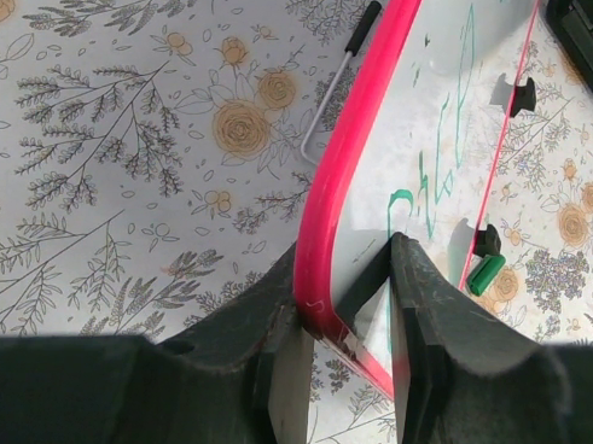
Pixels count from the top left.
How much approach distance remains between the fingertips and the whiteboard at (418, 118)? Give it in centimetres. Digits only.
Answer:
2.4
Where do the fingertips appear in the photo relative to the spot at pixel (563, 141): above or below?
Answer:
below
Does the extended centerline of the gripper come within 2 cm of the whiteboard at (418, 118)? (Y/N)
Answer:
N
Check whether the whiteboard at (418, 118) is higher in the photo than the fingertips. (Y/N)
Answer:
Y
